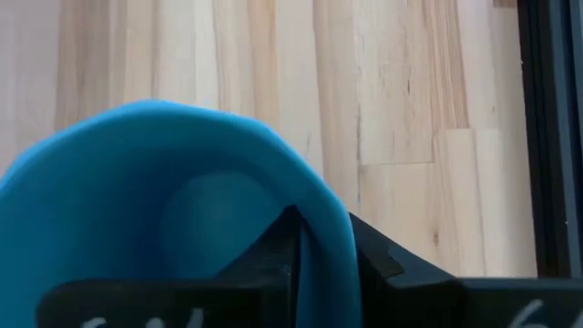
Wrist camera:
<question>Let me know the depth of the spot at [23, 30]. Use centimetres.</question>
<answer>15.5</answer>
<question>At what distance from the camera does the spot at [354, 147] appear? Use centimetres.</question>
<answer>17.2</answer>
<question>Depth to the spot at [473, 52], please. Use centimetres.</question>
<answer>18.4</answer>
<question>Find the distance between the spot at [27, 35] and the camera. Use centimetres.</question>
<answer>15.5</answer>
<question>Estimate depth: the spot at [73, 40]. Use centimetres.</question>
<answer>15.7</answer>
<question>I need the actual distance from the spot at [73, 40] to the spot at [27, 35], not the on-screen one. Use centimetres.</question>
<answer>2.2</answer>
